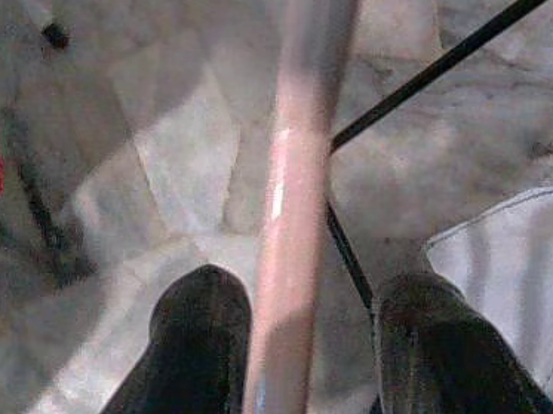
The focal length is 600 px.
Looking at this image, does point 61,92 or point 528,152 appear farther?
point 528,152

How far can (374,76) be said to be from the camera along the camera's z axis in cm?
86.0

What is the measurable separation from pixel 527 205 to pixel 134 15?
2.247 ft

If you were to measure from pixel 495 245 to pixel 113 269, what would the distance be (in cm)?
55.0

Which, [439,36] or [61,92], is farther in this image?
[439,36]

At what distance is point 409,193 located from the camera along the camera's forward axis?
826 mm

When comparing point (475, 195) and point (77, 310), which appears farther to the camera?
point (475, 195)

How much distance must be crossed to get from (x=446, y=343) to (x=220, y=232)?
68.1 cm

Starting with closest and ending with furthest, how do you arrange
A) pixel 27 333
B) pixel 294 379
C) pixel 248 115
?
pixel 294 379 → pixel 27 333 → pixel 248 115

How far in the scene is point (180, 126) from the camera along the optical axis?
0.774 m

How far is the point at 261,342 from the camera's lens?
76 millimetres

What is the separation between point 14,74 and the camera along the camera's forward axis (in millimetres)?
737

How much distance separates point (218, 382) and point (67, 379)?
0.649 m

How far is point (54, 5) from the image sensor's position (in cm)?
77.5

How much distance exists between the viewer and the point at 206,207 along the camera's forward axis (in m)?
0.753

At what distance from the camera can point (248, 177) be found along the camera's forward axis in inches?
30.62

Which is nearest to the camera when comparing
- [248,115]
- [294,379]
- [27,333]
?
[294,379]

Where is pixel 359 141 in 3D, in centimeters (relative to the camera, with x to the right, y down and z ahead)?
(11.3, -8.6, 82.8)

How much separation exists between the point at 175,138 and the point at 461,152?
15.78 inches

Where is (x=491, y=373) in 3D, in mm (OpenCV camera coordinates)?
(25, 19, 68)

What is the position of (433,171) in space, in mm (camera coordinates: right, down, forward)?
(218, -47, 843)

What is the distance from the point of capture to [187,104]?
2.576 ft

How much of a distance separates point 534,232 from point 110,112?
628mm
